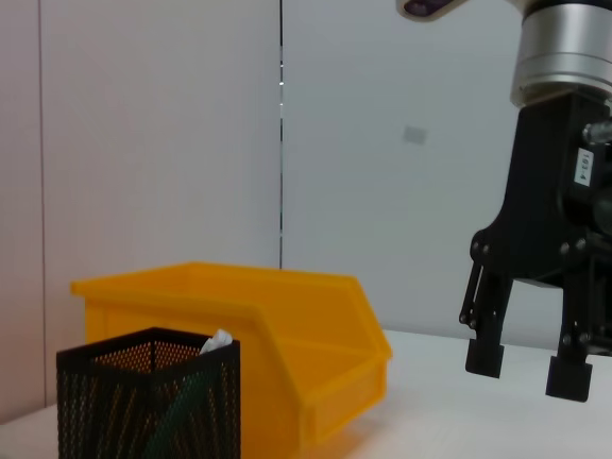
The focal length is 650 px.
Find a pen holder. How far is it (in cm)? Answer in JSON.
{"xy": [150, 401], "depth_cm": 31.7}
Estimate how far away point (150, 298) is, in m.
0.47
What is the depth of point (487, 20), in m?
0.81
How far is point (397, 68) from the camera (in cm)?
85.9
